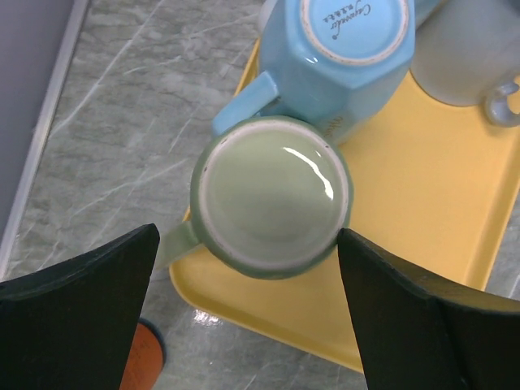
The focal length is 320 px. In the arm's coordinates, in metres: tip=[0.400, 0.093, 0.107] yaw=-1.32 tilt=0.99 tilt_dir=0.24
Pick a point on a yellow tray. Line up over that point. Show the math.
Yellow tray: pixel (435, 176)
Spot straight below the gripper: (246, 234)
Gap right in the picture ≈ 0.143 m
Gap up in the picture ≈ 0.047 m
Picture right, in the arm's axes = (cos(yaw), sin(yaw)) = (cos(-1.32), sin(-1.32)) = (0.248, -0.969)
Picture up, in the arm's axes = (-sin(yaw), cos(yaw)) = (0.969, 0.248)
Move = gap right × picture right + gap up × picture up = 0.143 × (0.248, -0.969) + 0.047 × (0.969, 0.248) = (0.081, -0.127) m
Goal = tip + move = (0.400, 0.093) + (0.081, -0.127) = (0.481, -0.034) m
Distance to move = √(0.081² + (-0.127)²) = 0.151 m
Lined up before moving (within 0.02 m)? 0.151 ≥ 0.02, so no
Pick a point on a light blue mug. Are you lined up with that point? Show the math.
Light blue mug: pixel (335, 61)
Spot straight below the gripper: (246, 234)
Gap right in the picture ≈ 0.037 m
Gap up in the picture ≈ 0.074 m
Picture right, in the arm's axes = (cos(yaw), sin(yaw)) = (cos(-1.32), sin(-1.32)) = (0.248, -0.969)
Picture up, in the arm's axes = (-sin(yaw), cos(yaw)) = (0.969, 0.248)
Move = gap right × picture right + gap up × picture up = 0.037 × (0.248, -0.969) + 0.074 × (0.969, 0.248) = (0.081, -0.018) m
Goal = tip + move = (0.400, 0.093) + (0.081, -0.018) = (0.481, 0.075) m
Distance to move = √(0.081² + (-0.018)²) = 0.083 m
Lined up (within 0.02 m)? 0.083 ≥ 0.02, so no
